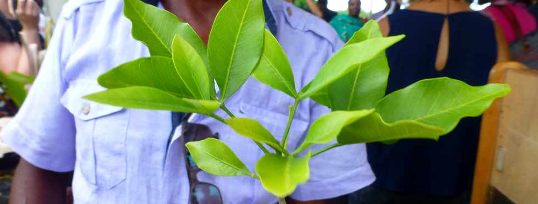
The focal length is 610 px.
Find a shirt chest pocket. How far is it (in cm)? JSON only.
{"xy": [97, 137], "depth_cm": 103.0}
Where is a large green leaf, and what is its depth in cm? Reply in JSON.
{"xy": [152, 100], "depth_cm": 55.4}
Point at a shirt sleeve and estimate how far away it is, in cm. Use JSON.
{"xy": [334, 165], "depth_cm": 108.3}
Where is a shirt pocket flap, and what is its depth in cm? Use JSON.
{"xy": [85, 104], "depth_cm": 103.6}
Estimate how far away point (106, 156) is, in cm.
103.1
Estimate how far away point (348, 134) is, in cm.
56.0
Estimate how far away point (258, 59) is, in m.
0.587
